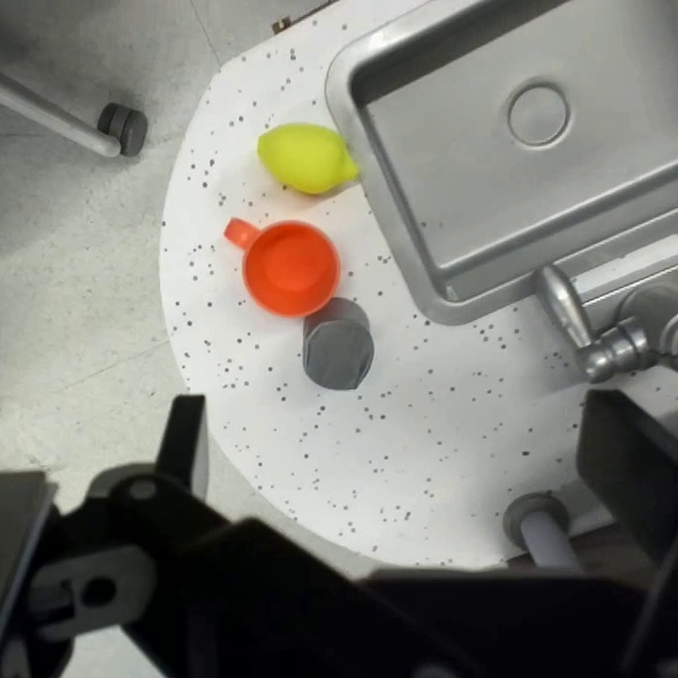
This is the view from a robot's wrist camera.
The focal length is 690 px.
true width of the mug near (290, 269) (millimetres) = 59
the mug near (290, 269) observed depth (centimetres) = 43
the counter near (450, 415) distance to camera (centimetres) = 46
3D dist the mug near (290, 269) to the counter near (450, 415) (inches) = 6
